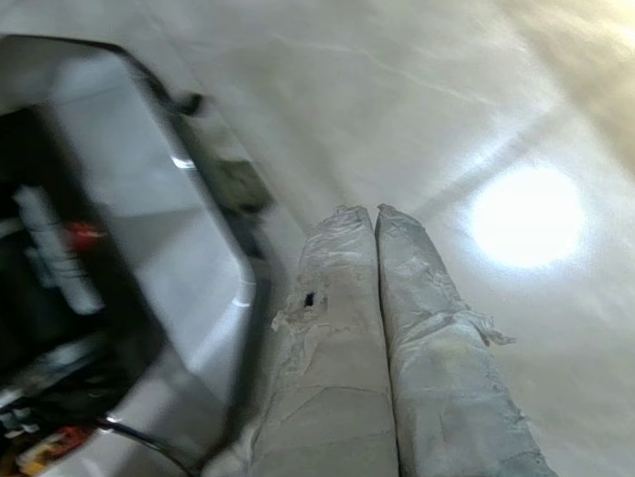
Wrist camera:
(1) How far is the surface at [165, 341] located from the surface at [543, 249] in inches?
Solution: 16.4
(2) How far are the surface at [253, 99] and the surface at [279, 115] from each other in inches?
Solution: 1.6
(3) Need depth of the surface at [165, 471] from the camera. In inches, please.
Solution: 19.9
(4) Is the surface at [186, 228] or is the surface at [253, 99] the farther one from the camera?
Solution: surface at [253, 99]
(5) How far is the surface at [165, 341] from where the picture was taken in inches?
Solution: 19.8
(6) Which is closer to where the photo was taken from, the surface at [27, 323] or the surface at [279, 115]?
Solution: surface at [27, 323]
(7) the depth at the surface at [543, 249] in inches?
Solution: 25.7
